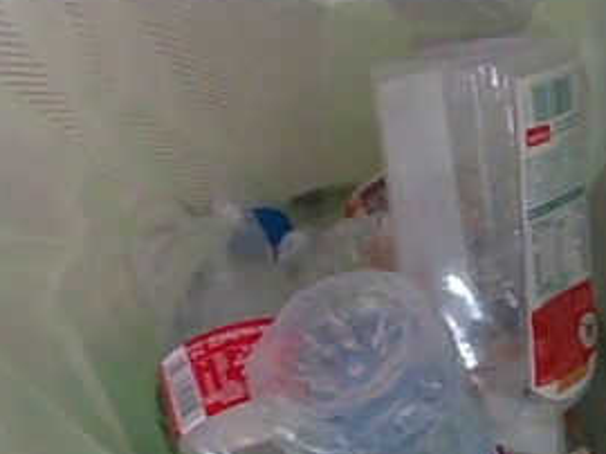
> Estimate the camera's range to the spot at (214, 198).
roughly 41 cm
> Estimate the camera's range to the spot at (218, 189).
roughly 41 cm
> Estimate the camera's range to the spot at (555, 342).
roughly 32 cm
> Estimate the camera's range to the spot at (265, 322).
roughly 34 cm
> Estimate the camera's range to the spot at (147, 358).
roughly 39 cm
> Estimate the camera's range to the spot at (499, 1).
roughly 32 cm
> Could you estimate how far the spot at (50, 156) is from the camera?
roughly 29 cm
